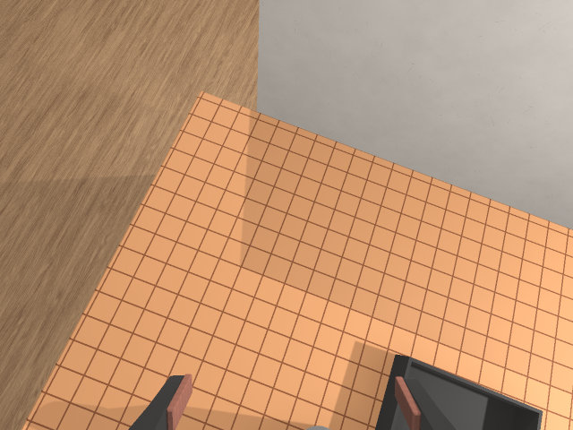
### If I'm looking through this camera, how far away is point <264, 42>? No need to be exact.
It's 61 cm away.

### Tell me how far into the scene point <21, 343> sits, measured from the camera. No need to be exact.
Maybe 95 cm.

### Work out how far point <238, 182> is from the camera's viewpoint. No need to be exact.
That's 39 cm.

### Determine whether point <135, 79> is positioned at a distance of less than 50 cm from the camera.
No

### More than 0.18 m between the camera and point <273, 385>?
Yes

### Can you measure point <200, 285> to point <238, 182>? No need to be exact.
Around 11 cm.

